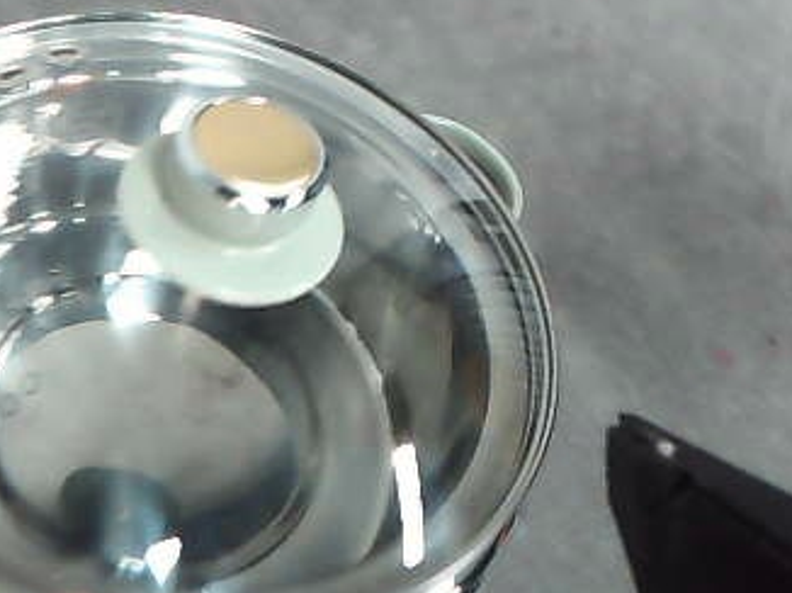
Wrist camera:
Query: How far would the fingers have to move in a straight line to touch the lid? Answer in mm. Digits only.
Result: 360
